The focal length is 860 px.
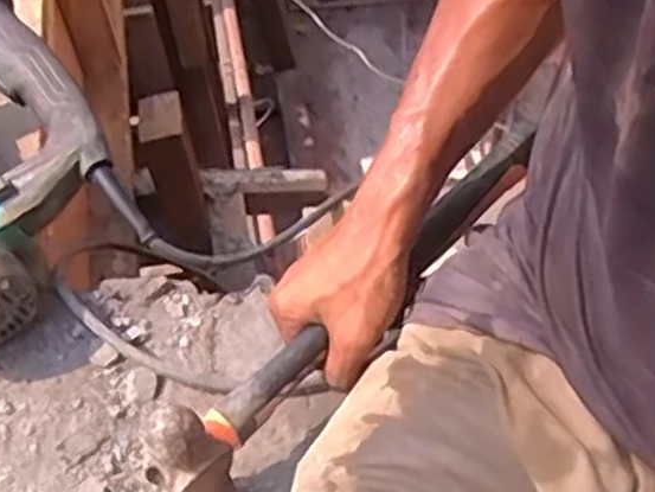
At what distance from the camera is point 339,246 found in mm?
515

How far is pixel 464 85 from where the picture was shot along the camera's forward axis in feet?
1.610

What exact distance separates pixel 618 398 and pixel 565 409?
0.115 ft

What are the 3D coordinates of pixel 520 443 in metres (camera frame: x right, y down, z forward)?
(0.097, 0.100, 0.424)

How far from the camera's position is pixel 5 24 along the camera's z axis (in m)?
0.633

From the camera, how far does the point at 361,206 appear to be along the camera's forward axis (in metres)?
0.508

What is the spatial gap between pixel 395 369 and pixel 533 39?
7.84 inches

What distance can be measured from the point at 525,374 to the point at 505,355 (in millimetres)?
15

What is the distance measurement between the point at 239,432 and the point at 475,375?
0.145 metres

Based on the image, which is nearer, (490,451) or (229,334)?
(490,451)

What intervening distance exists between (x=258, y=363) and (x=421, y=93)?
0.754ft

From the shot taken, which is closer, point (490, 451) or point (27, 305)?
point (490, 451)

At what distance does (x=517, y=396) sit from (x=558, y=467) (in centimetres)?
4.1

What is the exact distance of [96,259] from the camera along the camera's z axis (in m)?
1.042

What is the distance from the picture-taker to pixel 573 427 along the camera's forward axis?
0.420m

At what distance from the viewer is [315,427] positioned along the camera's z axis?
0.580 metres

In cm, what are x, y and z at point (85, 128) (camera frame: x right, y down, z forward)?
(-16.9, -8.0, 61.1)

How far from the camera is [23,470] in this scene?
0.565 meters

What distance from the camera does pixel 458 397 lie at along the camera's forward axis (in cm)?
45.1

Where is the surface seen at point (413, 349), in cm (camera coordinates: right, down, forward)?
(5.0, 6.0, 49.3)
